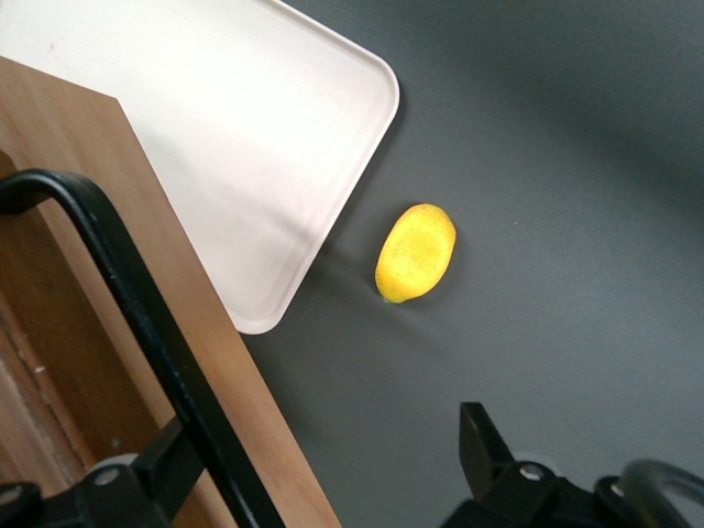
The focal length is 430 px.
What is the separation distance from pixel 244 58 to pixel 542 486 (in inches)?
14.91

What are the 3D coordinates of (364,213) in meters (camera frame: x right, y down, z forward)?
(0.007, -0.045, 0.373)

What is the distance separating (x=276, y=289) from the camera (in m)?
0.395

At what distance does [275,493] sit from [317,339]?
222 mm

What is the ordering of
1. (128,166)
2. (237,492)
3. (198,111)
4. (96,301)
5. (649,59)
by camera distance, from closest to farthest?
1. (237,492)
2. (96,301)
3. (128,166)
4. (649,59)
5. (198,111)

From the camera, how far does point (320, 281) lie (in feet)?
1.279

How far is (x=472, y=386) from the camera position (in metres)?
0.388

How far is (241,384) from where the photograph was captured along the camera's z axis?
19.6cm

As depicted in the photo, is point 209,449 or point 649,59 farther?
point 649,59

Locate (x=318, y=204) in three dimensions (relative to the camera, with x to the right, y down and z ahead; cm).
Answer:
(-3.4, -5.4, 37.6)

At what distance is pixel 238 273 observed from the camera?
0.398m

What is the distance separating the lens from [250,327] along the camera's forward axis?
1.328 ft

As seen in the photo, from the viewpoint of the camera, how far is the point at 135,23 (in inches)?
14.56

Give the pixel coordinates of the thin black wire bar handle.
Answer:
[144,330]

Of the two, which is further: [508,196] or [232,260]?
[232,260]

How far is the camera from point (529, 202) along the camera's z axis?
13.88 inches

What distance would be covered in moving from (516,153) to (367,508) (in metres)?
0.368

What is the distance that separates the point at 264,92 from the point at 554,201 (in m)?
0.263
